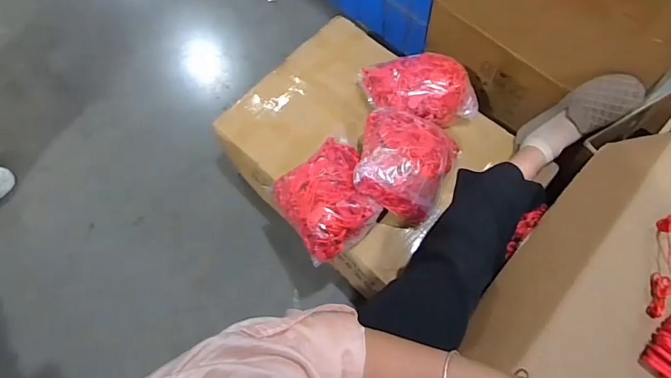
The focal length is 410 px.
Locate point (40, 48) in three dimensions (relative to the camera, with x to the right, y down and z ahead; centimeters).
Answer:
(-109.4, -51.9, 152.4)

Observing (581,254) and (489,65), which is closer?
(581,254)

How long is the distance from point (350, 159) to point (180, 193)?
0.599 m

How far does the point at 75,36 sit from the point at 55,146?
63.9 centimetres

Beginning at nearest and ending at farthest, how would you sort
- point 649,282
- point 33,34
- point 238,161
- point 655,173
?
point 649,282, point 655,173, point 238,161, point 33,34

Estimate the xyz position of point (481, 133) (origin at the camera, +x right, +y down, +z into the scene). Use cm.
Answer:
(32.7, -12.5, 92.2)

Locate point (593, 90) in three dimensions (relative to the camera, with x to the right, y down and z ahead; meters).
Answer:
(0.492, -0.187, 0.783)

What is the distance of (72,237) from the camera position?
1162mm

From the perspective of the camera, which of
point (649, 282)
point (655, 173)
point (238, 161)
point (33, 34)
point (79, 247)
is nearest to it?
point (649, 282)

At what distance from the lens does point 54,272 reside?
3.631 feet

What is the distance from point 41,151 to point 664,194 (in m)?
1.476

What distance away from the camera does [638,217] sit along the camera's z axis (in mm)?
616

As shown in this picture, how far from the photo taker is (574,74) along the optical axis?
2.766ft

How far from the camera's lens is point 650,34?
69.9 centimetres

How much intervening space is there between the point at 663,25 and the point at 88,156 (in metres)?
1.383

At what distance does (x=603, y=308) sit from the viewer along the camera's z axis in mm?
575

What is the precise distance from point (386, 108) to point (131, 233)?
2.686 ft

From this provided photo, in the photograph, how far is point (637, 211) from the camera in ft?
2.026

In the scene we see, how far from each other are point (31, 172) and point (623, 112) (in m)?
1.499

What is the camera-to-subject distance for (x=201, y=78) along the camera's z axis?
5.257 feet

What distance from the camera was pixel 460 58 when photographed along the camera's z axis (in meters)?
1.120

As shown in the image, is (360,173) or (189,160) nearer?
(360,173)
